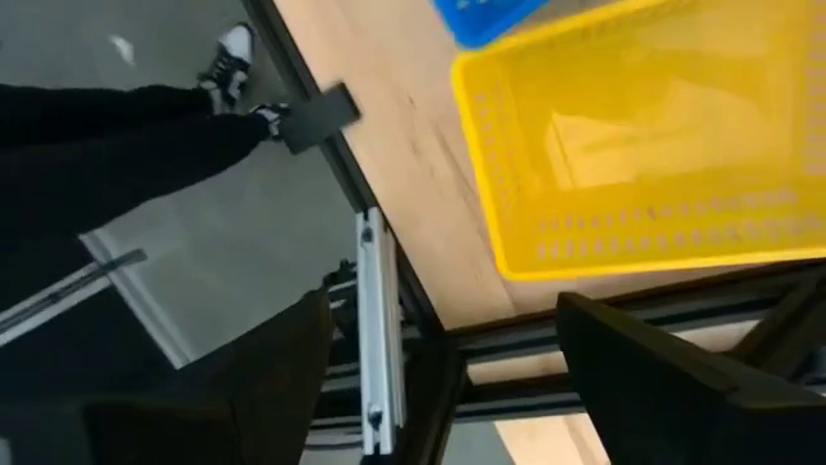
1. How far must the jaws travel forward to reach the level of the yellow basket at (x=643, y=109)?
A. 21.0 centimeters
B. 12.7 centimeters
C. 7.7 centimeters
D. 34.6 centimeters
B.
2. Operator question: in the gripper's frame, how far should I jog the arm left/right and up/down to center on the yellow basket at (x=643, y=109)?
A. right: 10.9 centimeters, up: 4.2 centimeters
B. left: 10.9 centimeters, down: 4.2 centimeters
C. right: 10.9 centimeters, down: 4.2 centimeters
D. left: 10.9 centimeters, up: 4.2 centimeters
A.
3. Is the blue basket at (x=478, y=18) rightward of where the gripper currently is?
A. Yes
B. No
A.
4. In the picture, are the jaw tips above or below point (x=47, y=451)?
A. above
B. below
A.
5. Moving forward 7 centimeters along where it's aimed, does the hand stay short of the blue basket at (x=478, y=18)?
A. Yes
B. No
A.
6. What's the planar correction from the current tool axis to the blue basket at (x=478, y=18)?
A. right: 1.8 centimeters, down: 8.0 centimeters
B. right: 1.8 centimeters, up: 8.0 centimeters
B.
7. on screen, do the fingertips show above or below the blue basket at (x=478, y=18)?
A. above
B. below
B.
